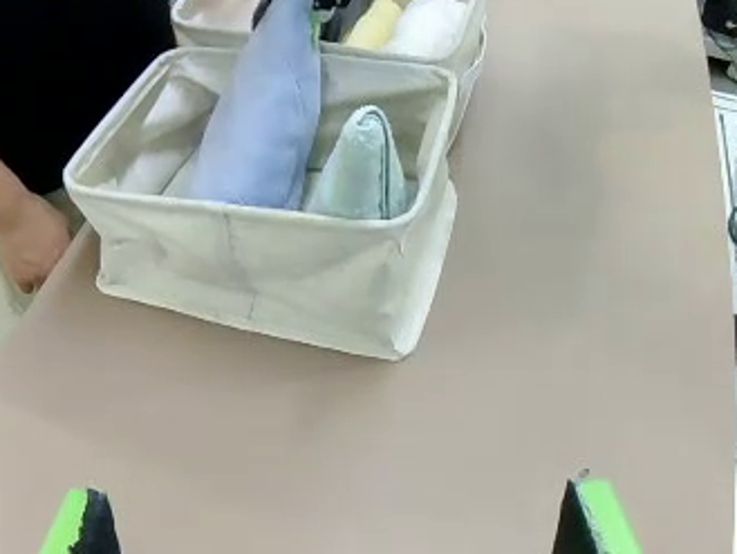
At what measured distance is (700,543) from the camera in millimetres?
529

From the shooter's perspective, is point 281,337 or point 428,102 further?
point 428,102

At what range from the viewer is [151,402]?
0.598 m

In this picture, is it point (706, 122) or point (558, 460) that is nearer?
point (558, 460)

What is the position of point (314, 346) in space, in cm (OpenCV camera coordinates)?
(-4.2, 5.5, 63.9)

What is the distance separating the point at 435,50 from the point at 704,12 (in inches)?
84.39

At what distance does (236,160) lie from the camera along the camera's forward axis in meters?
0.611

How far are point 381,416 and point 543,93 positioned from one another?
0.455 metres

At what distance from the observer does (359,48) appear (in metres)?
0.695

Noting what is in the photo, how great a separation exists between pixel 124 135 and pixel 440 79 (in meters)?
0.280

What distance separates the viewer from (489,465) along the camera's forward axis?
572 mm

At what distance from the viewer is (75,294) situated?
0.667 metres

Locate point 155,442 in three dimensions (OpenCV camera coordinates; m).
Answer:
(-0.156, 0.122, 0.575)

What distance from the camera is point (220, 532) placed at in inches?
20.90

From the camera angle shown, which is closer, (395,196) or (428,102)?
(395,196)

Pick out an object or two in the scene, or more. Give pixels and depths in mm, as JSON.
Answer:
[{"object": "white roll", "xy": [428, 28], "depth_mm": 772}]

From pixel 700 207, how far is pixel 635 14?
1.223ft

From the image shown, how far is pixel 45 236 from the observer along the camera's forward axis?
807 millimetres
